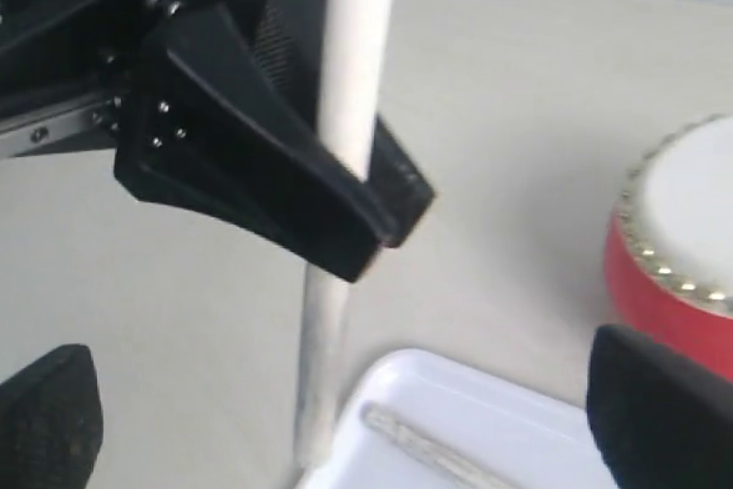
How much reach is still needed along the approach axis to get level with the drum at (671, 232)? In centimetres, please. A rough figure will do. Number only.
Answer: 15
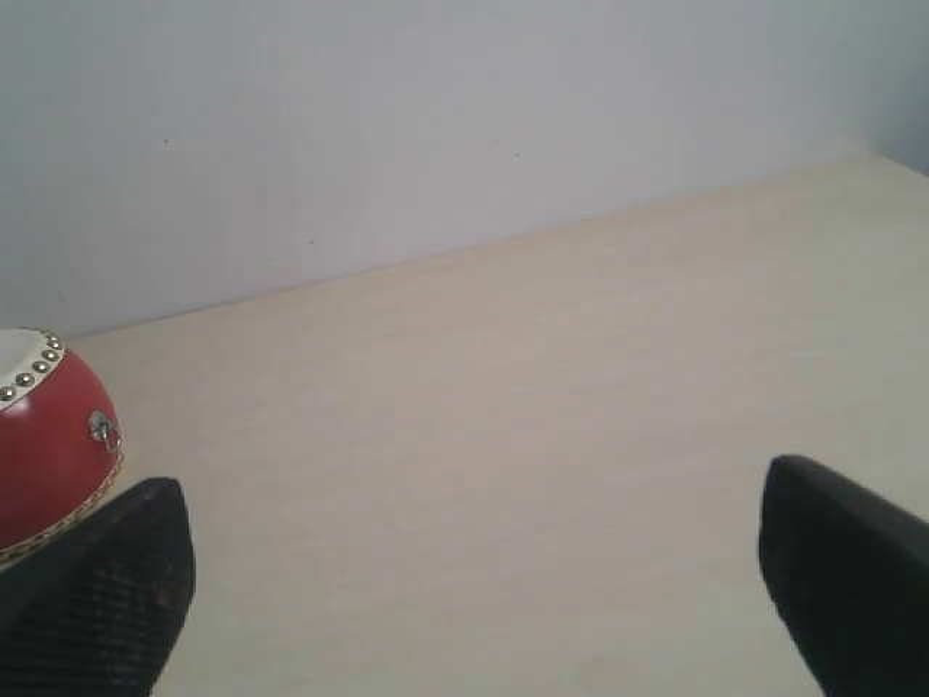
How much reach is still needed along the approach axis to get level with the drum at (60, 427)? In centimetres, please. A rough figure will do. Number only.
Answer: 29
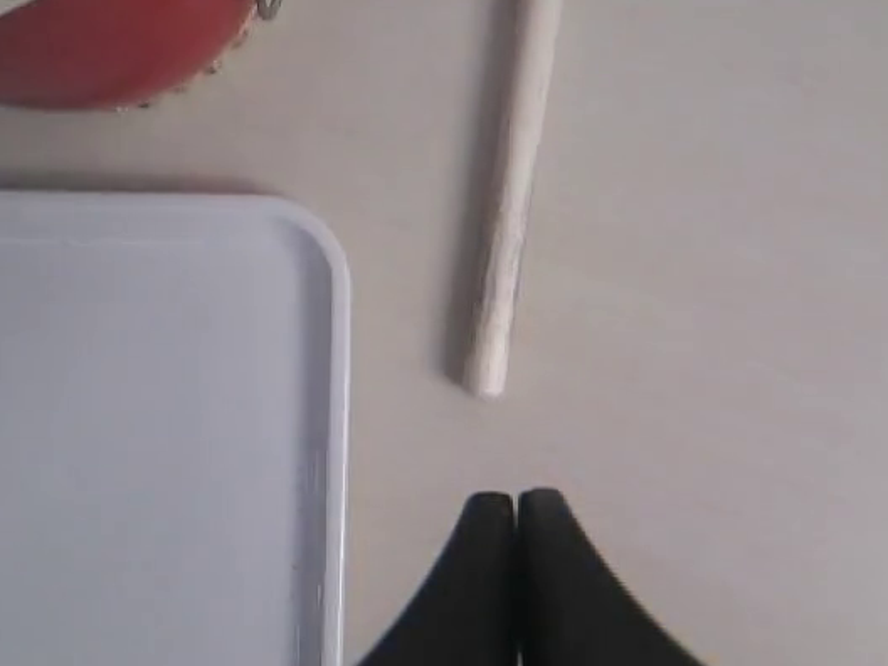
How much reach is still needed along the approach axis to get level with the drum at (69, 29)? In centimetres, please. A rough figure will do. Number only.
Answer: 14
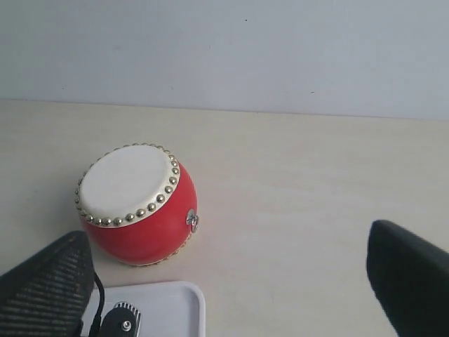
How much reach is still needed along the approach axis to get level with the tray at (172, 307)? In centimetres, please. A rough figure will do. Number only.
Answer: 21
